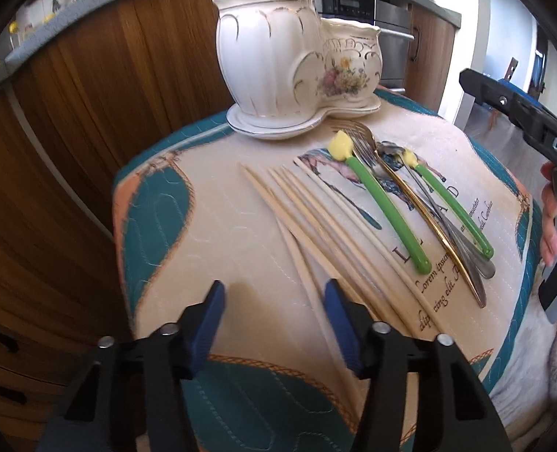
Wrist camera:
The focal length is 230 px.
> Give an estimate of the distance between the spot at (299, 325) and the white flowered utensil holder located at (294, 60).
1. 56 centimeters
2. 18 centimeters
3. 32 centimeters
2
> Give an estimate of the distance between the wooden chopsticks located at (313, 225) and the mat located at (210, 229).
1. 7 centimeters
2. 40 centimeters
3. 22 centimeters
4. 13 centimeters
1
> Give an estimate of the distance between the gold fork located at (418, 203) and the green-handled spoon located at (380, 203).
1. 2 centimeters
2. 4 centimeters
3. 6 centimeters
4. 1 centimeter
2
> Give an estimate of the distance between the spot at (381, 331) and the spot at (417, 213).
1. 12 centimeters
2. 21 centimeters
1
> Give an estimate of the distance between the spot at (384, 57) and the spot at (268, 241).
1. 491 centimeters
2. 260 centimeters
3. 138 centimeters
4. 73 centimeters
4
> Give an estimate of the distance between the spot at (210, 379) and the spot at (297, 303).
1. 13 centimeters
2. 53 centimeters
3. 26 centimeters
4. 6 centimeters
4
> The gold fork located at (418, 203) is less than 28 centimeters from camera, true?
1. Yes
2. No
1
